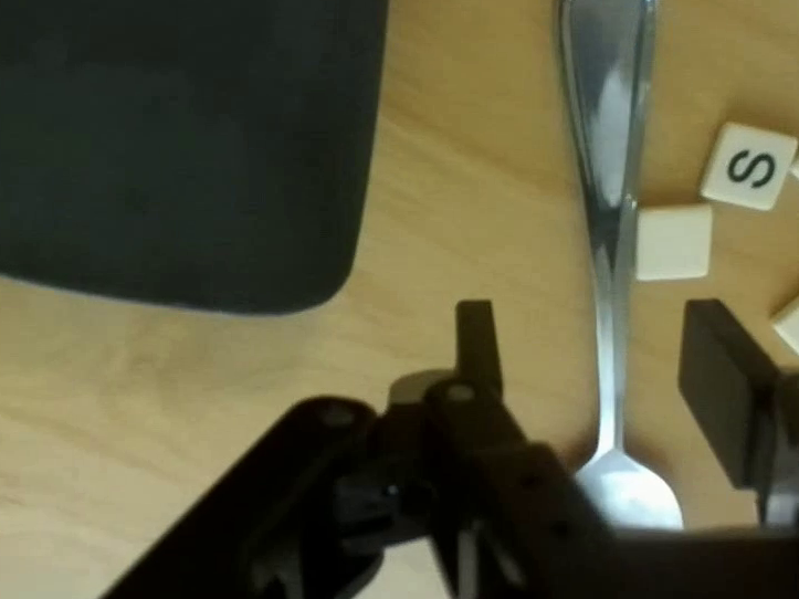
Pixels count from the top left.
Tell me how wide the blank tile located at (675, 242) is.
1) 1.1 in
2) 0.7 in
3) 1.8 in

2)

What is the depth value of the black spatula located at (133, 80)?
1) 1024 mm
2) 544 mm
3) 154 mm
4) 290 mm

3)

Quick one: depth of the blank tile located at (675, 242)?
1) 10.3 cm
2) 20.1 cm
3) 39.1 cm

2)

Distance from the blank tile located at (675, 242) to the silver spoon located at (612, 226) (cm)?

1.6 cm.

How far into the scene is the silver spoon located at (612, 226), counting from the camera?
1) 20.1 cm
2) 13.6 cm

1)

